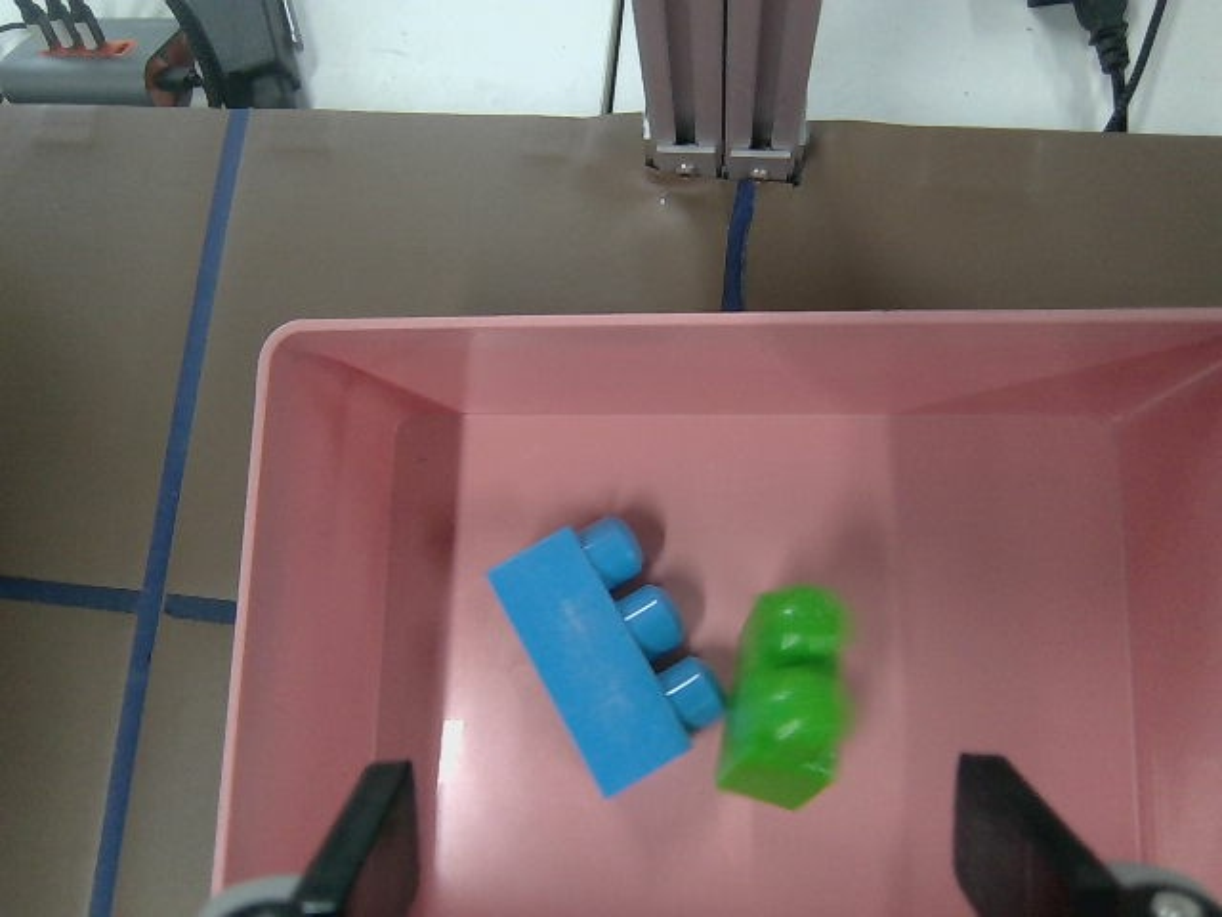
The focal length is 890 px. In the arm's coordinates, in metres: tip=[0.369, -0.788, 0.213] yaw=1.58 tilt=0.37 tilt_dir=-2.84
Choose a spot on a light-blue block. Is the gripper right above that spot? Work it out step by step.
Light-blue block: at (600, 661)
Where the gripper would land: (703, 723)
Offset right in the image ≈ -0.037 m
Offset up in the image ≈ 0.023 m
Image right, in the arm's axes = (cos(yaw), sin(yaw)) = (cos(1.58), sin(1.58)) = (-0.009, 1.000)
Image up, in the arm's axes = (-sin(yaw), cos(yaw)) = (-1.000, -0.009)
Move = offset right * image right + offset up * image up = -0.037 * (-0.009, 1.000) + 0.023 * (-1.000, -0.009) = (-0.023, -0.037) m
Target = tip + move = (0.369, -0.788) + (-0.023, -0.037) = (0.346, -0.825) m
Length of the move = sqrt((-0.023)^2 + (-0.037)^2) = 0.044 m
Lined up (within 0.02 m)? 0.044 >= 0.02, so no
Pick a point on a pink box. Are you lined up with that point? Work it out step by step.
Pink box: at (323, 614)
Where the gripper would land: (703, 723)
Offset right in the image ≈ -0.139 m
Offset up in the image ≈ 0.042 m
Image right, in the arm's axes = (cos(yaw), sin(yaw)) = (cos(1.58), sin(1.58)) = (-0.009, 1.000)
Image up, in the arm's axes = (-sin(yaw), cos(yaw)) = (-1.000, -0.009)
Move = offset right * image right + offset up * image up = -0.139 * (-0.009, 1.000) + 0.042 * (-1.000, -0.009) = (-0.041, -0.139) m
Target = tip + move = (0.369, -0.788) + (-0.041, -0.139) = (0.328, -0.927) m
Length of the move = sqrt((-0.041)^2 + (-0.139)^2) = 0.145 m
Lined up (within 0.02 m)? 0.145 >= 0.02, so no
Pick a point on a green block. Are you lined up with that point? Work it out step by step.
Green block: at (781, 698)
Where the gripper would land: (703, 723)
Offset right in the image ≈ 0.028 m
Offset up in the image ≈ 0.010 m
Image right, in the arm's axes = (cos(yaw), sin(yaw)) = (cos(1.58), sin(1.58)) = (-0.009, 1.000)
Image up, in the arm's axes = (-sin(yaw), cos(yaw)) = (-1.000, -0.009)
Move = offset right * image right + offset up * image up = 0.028 * (-0.009, 1.000) + 0.010 * (-1.000, -0.009) = (-0.010, 0.028) m
Target = tip + move = (0.369, -0.788) + (-0.010, 0.028) = (0.359, -0.760) m
Length of the move = sqrt((-0.010)^2 + 0.028^2) = 0.030 m
Lined up (within 0.02 m)? 0.030 >= 0.02, so no
